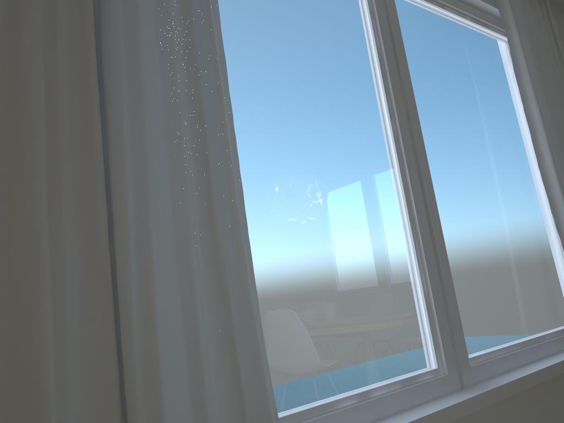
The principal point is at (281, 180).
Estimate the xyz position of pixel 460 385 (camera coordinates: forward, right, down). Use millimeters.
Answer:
(1891, 693, 796)

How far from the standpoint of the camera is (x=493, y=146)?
2600mm

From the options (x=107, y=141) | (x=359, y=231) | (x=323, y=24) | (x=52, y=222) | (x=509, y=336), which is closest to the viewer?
(x=52, y=222)

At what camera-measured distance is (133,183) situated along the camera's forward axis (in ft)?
3.65

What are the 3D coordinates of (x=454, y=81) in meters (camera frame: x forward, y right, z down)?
(2.54, 0.90, -0.52)

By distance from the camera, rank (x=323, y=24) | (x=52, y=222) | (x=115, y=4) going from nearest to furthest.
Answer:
1. (x=52, y=222)
2. (x=115, y=4)
3. (x=323, y=24)

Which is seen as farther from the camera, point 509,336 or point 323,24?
point 509,336

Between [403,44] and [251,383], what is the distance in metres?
1.75

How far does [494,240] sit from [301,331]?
1282 mm

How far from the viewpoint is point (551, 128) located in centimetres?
269

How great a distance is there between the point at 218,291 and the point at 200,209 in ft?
0.67

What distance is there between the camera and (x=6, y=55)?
1.06m

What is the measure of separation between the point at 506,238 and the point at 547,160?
0.54 metres

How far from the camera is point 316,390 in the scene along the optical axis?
1500 mm

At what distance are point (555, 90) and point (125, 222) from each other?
108 inches

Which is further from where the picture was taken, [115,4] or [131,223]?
[115,4]

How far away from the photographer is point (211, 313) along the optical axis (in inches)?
44.9

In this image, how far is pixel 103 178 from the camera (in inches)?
42.9

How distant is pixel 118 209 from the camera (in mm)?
1073

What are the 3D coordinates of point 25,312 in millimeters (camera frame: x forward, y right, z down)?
(918, -484, 248)

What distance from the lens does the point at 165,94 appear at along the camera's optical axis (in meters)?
1.25

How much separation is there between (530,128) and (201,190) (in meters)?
2.16

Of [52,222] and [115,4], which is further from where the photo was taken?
[115,4]
